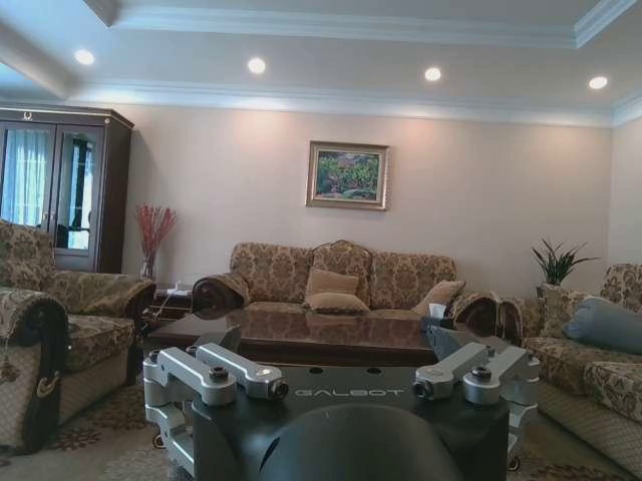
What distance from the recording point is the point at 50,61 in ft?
11.983

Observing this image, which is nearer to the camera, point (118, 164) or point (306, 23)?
point (306, 23)

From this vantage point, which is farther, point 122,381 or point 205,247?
point 205,247

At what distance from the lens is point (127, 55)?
136.28 inches

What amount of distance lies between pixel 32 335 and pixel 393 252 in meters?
2.838

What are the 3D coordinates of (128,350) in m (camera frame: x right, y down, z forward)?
(-1.140, 0.652, 2.386)

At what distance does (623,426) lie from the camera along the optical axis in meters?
1.717

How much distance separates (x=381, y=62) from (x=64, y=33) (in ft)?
8.524

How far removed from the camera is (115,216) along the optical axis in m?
3.776

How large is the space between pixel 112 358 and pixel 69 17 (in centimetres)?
254.5

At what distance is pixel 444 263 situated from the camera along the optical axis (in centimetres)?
358.2

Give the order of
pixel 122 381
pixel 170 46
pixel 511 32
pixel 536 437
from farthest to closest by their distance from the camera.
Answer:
pixel 170 46 → pixel 511 32 → pixel 122 381 → pixel 536 437

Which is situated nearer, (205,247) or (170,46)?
(170,46)

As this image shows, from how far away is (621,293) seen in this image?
2.533m

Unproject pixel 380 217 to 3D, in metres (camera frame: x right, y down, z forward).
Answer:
(0.644, -0.256, 3.913)

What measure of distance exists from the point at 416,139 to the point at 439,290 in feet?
5.214

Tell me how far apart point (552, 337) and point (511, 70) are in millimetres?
2256

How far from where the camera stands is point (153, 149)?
3.972 m

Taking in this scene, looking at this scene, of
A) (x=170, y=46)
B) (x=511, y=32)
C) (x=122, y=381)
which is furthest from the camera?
(x=170, y=46)

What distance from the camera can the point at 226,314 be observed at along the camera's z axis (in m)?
2.394

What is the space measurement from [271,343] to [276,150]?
8.650 feet

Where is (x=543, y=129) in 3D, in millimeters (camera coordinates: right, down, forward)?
(2293, -1151, 3928)

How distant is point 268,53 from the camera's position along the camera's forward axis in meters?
3.286
